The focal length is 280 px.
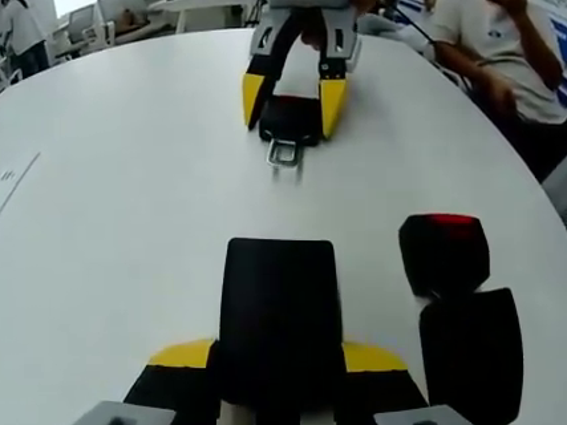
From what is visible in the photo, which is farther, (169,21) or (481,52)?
(169,21)

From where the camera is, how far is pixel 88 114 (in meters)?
0.273

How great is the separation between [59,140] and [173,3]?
1.844 meters

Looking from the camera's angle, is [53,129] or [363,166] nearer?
[363,166]

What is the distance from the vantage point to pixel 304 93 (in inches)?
11.81

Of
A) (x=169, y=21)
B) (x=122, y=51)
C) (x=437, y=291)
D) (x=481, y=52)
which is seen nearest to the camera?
(x=437, y=291)

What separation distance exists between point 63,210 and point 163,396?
0.183 meters

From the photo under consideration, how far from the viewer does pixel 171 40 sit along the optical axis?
0.499 meters

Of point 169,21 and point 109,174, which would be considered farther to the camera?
point 169,21

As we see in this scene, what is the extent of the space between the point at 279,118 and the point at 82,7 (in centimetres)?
415.5

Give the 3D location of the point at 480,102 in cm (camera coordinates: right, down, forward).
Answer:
(65.2, -35.9, 71.5)

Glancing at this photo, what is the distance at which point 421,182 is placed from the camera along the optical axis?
0.684 feet

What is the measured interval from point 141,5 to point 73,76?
2.966 metres

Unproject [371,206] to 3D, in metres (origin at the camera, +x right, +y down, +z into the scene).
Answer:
(0.060, -0.004, 0.188)

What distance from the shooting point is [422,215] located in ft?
0.499

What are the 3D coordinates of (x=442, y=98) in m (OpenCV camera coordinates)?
(0.232, -0.164, 0.339)

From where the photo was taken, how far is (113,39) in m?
1.937

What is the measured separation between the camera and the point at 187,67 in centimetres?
36.3

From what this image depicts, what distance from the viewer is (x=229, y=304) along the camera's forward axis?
0.102 meters

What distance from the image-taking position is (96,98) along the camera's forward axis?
0.304 meters

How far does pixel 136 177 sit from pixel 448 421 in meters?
0.231

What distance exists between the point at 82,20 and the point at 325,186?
415.4 centimetres

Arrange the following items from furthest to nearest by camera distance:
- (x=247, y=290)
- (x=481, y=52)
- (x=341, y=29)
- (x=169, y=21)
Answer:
(x=169, y=21) > (x=481, y=52) > (x=341, y=29) > (x=247, y=290)
